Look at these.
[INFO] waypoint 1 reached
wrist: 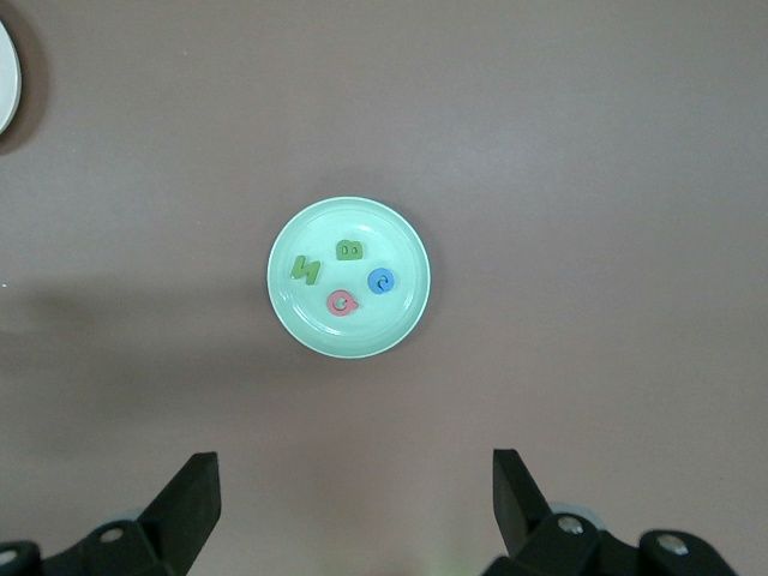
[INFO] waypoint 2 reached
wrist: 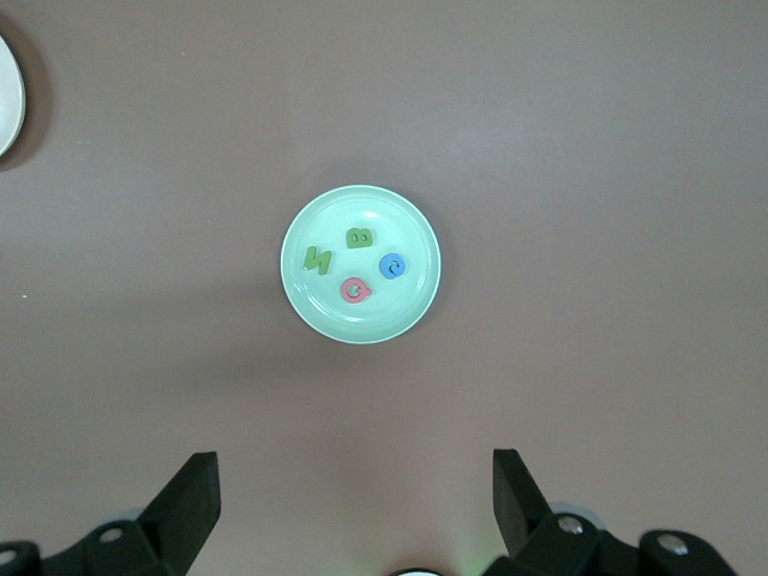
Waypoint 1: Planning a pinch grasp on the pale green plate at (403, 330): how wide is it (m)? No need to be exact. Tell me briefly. The pale green plate at (403, 330) is approximately 0.20 m in width.
